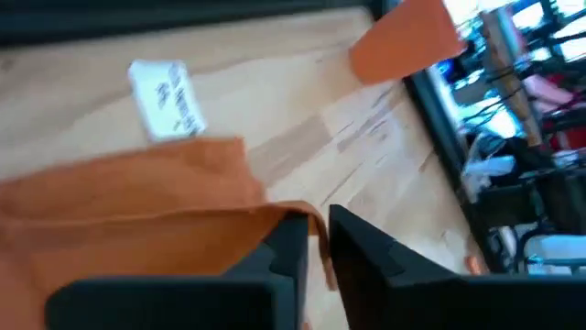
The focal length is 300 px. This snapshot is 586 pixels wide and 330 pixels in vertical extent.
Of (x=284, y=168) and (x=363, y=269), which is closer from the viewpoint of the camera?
(x=363, y=269)

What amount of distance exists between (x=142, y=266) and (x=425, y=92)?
1.396ft

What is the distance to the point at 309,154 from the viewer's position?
10.47 inches

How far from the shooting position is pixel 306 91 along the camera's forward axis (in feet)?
0.941

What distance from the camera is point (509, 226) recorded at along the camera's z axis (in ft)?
1.470

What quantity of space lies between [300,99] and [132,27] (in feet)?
0.475

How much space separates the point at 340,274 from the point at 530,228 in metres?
0.484

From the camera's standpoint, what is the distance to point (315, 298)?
0.228m

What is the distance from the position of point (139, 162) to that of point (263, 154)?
0.092m

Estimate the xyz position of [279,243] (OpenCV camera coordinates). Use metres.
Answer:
(-0.004, 0.019, 0.072)

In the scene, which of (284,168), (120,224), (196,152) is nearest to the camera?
(120,224)

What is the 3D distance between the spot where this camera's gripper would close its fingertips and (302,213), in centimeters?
1.7

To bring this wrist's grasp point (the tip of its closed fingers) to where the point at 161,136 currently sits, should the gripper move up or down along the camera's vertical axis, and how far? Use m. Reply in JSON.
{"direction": "up", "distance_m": 0.038}

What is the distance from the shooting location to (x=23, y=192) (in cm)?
12.7

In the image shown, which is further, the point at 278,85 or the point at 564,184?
the point at 564,184

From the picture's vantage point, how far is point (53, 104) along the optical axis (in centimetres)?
14.9

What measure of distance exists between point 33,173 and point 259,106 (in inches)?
5.89

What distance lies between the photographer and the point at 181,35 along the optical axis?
0.209 meters

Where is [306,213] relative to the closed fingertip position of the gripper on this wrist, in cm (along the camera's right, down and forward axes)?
(-0.7, -0.4, -1.3)

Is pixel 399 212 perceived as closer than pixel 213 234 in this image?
No

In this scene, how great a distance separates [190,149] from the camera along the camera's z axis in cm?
18.7

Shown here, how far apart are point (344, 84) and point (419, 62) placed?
8.0 cm

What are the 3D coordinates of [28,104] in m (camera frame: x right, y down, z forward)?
(-0.129, -0.030, 0.142)

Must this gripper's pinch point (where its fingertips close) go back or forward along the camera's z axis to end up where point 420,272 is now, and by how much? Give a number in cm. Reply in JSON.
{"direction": "back", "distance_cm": 5.0}

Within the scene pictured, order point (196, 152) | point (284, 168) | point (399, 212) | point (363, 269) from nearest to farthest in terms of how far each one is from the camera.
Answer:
point (363, 269) < point (196, 152) < point (284, 168) < point (399, 212)

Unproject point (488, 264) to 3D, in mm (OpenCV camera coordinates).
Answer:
(316, 159, 481)

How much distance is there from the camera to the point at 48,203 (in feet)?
0.430
